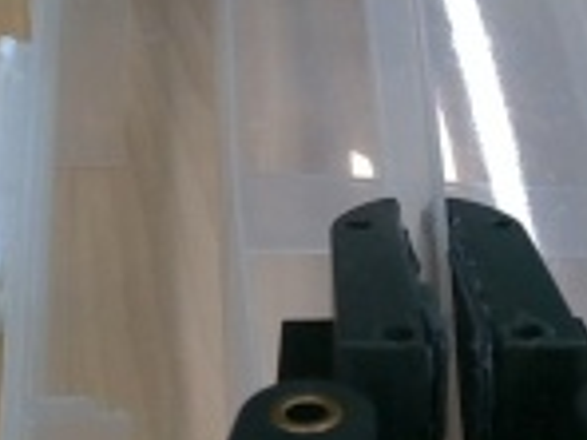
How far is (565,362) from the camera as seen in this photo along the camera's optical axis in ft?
0.258

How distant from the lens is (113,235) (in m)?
0.297

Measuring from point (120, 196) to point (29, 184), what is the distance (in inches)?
4.60

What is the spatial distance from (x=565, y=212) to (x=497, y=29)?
56 millimetres

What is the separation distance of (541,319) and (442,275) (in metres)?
0.024

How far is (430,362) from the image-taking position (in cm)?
8.2

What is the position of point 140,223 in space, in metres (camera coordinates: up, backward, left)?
(-0.001, -0.301, 0.052)

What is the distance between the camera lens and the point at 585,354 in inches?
3.11

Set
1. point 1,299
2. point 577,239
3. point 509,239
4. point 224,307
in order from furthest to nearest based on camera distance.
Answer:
point 224,307 → point 577,239 → point 1,299 → point 509,239

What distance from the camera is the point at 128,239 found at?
0.297 m

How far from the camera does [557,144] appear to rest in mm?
226

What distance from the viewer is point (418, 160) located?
0.137 metres

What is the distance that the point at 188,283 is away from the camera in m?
0.293

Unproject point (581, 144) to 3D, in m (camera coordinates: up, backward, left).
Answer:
(0.020, -0.228, -0.078)

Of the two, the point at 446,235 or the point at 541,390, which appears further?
the point at 446,235

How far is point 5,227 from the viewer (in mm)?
183

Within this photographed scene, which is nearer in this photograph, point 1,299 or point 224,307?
point 1,299

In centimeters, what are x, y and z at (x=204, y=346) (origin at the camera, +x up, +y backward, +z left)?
(-4.1, -28.2, 2.8)

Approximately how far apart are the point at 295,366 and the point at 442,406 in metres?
0.016

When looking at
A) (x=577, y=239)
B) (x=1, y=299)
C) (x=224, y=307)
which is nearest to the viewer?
(x=1, y=299)

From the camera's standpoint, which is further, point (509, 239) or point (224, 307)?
point (224, 307)

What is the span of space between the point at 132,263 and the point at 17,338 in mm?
123
